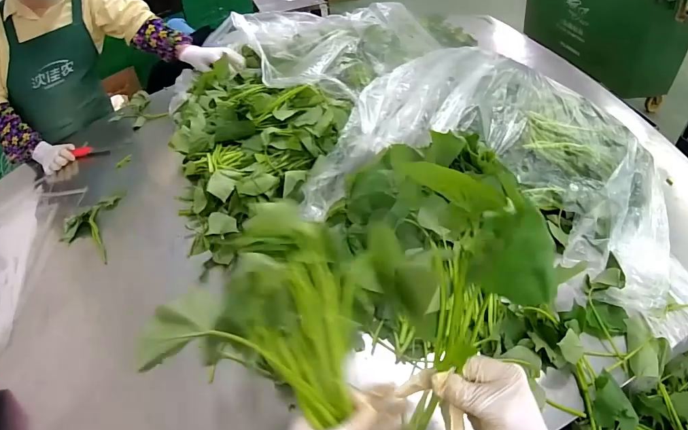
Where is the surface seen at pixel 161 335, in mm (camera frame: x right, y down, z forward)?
(-154, 91, 313)

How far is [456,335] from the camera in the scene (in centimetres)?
28.7

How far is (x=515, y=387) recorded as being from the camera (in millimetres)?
292

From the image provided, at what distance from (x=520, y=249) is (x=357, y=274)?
0.533 feet

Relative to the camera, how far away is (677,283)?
57.2 centimetres

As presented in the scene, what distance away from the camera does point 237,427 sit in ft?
1.637

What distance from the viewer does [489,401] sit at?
0.287 m

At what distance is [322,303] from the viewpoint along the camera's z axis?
344 millimetres

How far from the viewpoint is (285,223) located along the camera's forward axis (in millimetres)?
387

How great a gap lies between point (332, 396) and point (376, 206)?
0.368 meters

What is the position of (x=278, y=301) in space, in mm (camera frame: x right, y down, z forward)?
(-58, 73, 353)

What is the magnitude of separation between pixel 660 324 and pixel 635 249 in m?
0.137

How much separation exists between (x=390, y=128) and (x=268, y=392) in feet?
1.596

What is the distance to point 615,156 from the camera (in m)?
0.668

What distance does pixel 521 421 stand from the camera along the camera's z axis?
0.902ft

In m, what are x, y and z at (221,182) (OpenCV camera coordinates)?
(-0.202, -0.059, 0.671)
